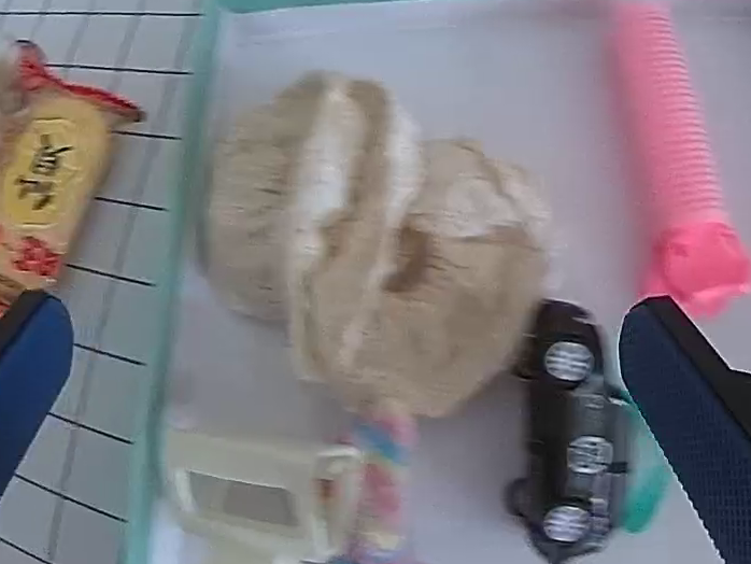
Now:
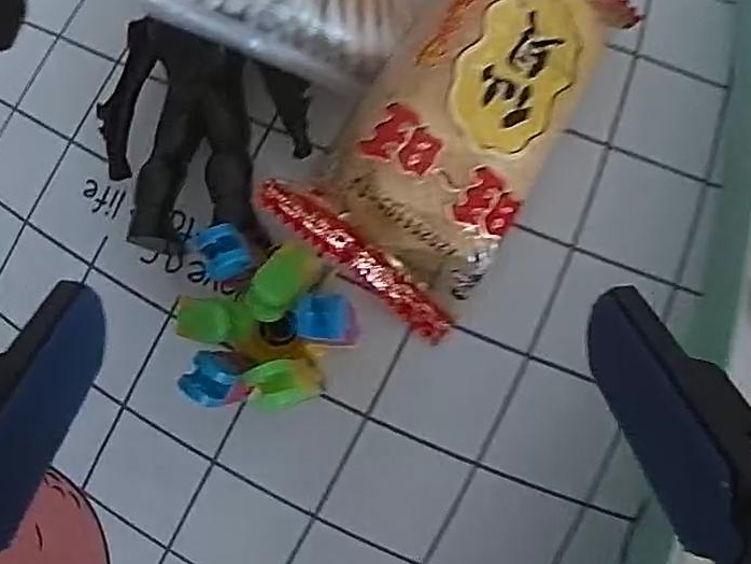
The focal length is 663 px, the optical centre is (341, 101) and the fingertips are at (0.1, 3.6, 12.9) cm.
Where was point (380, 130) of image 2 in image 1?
out of view
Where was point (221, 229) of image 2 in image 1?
out of view
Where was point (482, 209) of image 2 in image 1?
[32, 261]
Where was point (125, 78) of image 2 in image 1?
out of view
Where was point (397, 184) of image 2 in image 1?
out of view
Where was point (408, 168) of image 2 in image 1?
out of view
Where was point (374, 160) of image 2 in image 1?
out of view
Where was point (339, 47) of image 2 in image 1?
out of view
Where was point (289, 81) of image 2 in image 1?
out of view
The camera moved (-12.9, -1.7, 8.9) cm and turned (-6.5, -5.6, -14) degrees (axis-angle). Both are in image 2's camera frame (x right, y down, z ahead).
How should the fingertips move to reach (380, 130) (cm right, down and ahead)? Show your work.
Match in image 1: out of view, so can't triangulate
Estimated depth ≈ 14.0 cm
Right of the camera = (x - centre x) · depth / focal length = (380 - 341) · 14.0 / 663 = 0.8 cm
Down from the camera = (y - centre y) · depth / focal length = (130 - 101) · 14.0 / 663 = 0.6 cm
Offset = (right, down, depth) - fingertips = (0.8, 0.6, 14.0) - (0.1, 3.6, 12.9) = (0.7, -3.0, 1.1) cm
Between the fingers? no
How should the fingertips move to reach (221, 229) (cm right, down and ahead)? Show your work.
Match in image 1: out of view, so can't triangulate
Estimated depth ≈ 12.9 cm
Right of the camera = (x - centre x) · depth / focal length = (221 - 341) · 12.9 / 663 = -2.3 cm
Down from the camera = (y - centre y) · depth / focal length = (229 - 101) · 12.9 / 663 = 2.5 cm
Offset = (right, down, depth) - fingertips = (-2.3, 2.5, 12.9) - (0.1, 3.6, 12.9) = (-2.4, -1.1, 0.0) cm
Between the fingers? maybe
